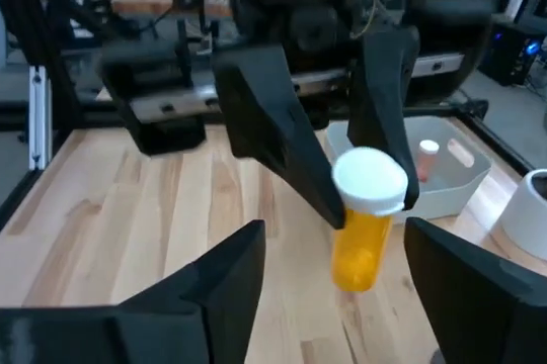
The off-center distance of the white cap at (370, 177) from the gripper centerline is 1.0 centimeters to the right.
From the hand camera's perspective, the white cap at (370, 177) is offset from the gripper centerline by 1.8 centimeters up.
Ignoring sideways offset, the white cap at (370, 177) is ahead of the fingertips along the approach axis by 0.9 centimeters.
